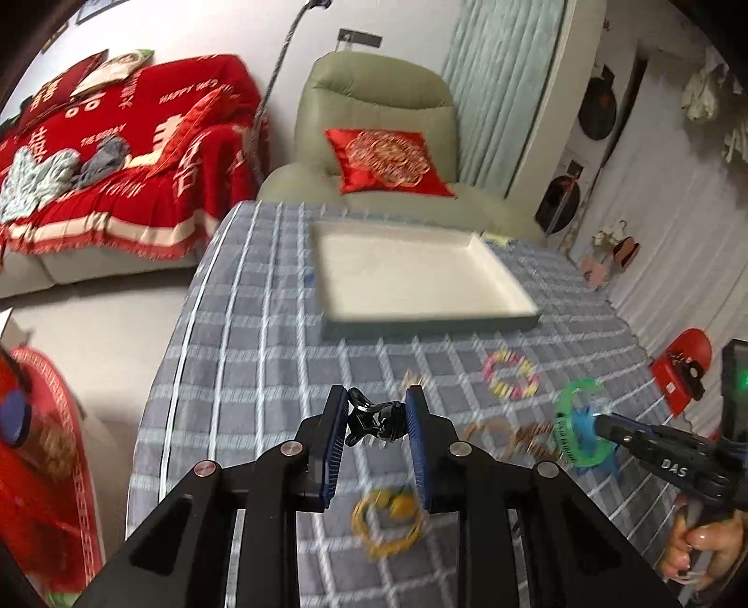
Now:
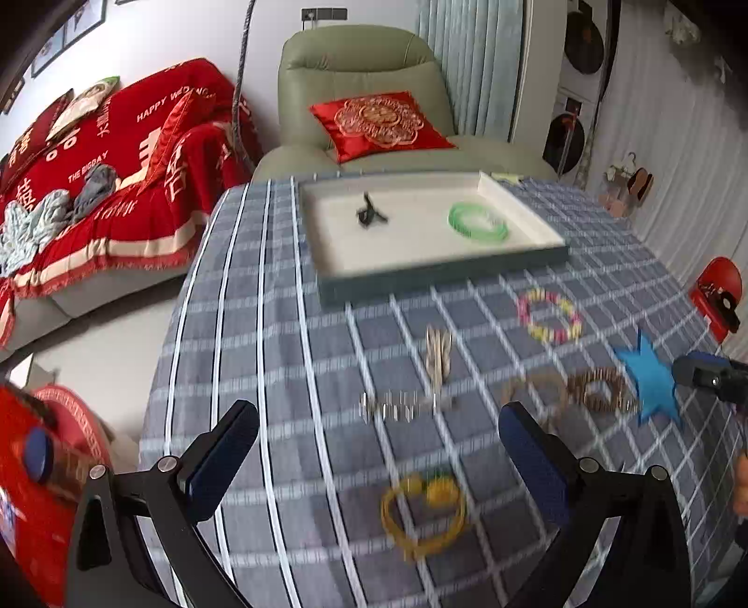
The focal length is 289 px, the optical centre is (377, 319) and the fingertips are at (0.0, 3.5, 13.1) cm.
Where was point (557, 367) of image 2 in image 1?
[509, 418]
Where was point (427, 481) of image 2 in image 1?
[392, 496]
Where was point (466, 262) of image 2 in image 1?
[448, 321]
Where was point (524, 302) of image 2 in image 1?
[491, 360]
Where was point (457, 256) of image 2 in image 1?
[440, 312]
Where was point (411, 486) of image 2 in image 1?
[380, 498]
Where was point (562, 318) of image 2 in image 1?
[521, 377]
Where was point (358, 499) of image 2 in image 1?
[335, 504]
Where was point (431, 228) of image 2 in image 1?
[422, 281]
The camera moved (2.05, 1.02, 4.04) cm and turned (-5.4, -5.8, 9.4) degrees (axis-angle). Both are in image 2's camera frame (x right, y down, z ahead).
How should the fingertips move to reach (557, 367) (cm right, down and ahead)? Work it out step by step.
Same point in image 1: (509, 418)
Lens distortion: too large to triangulate
Depth by eye ≈ 20.7 cm
Right of the camera ≈ 15.2 cm
Down from the camera ≈ 4.0 cm
From the fingertips = (right, down, depth) - fingertips = (15.2, 4.0, 20.7) - (0.0, 3.5, 13.1) = (15.2, 0.5, 7.6) cm
Would the fingertips close on that exact spot? no
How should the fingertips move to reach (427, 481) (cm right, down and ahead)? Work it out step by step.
Same point in image 1: (392, 496)
Lens distortion: too large to triangulate
Depth by eye ≈ 15.3 cm
Right of the camera ≈ 3.0 cm
Down from the camera ≈ 9.7 cm
From the fingertips = (right, down, depth) - fingertips = (3.0, 9.7, 15.3) - (0.0, 3.5, 13.1) = (3.0, 6.2, 2.2) cm
Would the fingertips close on that exact spot? no
